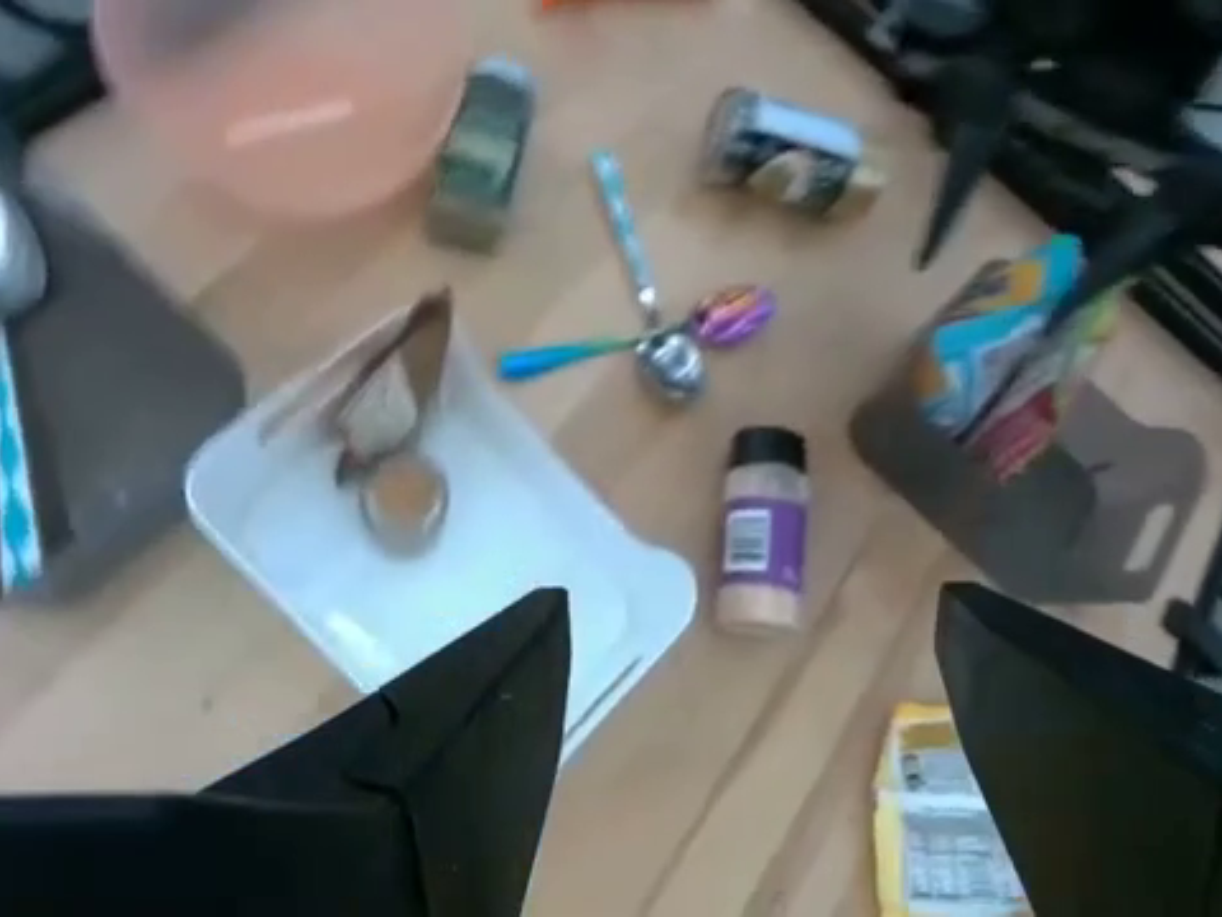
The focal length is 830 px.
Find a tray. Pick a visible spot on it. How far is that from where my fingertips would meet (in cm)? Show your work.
Where the fingertips would meet: at (747, 611), depth ≈ 11.0 cm
Tray: at (378, 607), depth ≈ 40.7 cm
Forward = object depth - fingertip depth = 40.7 - 11.0 = 29.7 cm
Right of the fingertips ≈ -15.5 cm
Down from the fingertips ≈ 5.0 cm
Straight-line distance = sqrt(forward^2 + right^2 + down^2) = sqrt(29.7^2 + (-15.5)^2 + 5.0^2) = 33.9 cm
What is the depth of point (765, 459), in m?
0.459
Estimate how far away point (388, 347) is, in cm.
33.6
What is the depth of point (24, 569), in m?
0.332
